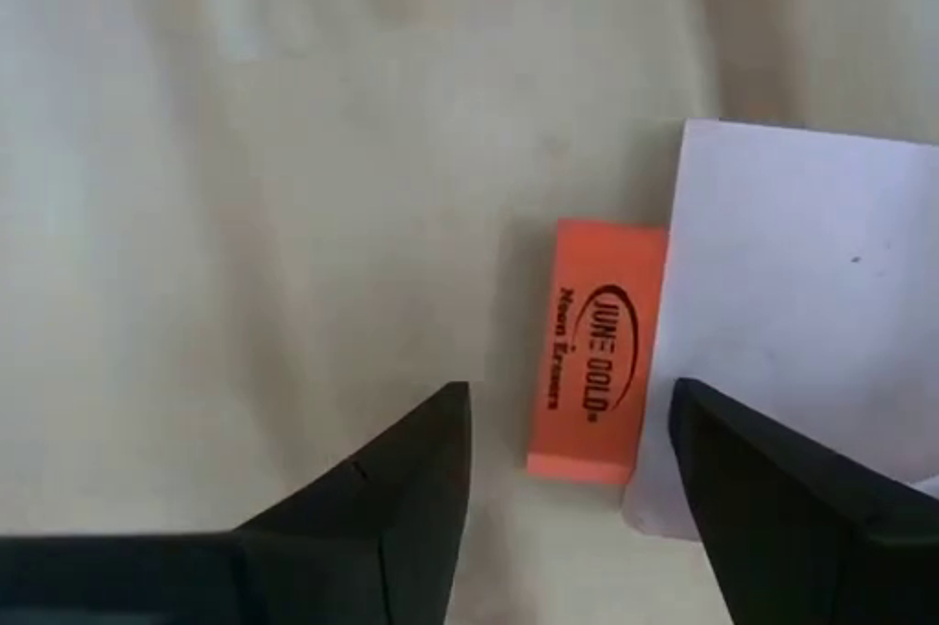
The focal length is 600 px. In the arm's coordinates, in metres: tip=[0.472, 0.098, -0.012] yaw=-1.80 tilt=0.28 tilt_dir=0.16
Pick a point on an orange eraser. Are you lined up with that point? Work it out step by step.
Orange eraser: at (609, 255)
Where the gripper would land: (582, 402)
Offset right in the picture ≈ 0.005 m
Offset up in the picture ≈ 0.027 m
Picture right, in the arm's axes = (cos(yaw), sin(yaw)) = (cos(-1.80), sin(-1.80)) = (-0.227, -0.974)
Picture up, in the arm's axes = (-sin(yaw), cos(yaw)) = (0.974, -0.227)
Move = offset right × picture right + offset up × picture up = 0.005 × (-0.227, -0.974) + 0.027 × (0.974, -0.227) = (0.025, -0.011) m
Target = tip + move = (0.472, 0.098) + (0.025, -0.011) = (0.497, 0.087) m
Distance to move = √(0.025² + (-0.011)²) = 0.027 m
Lined up (within 0.02 m)? 0.027 ≥ 0.02, so no
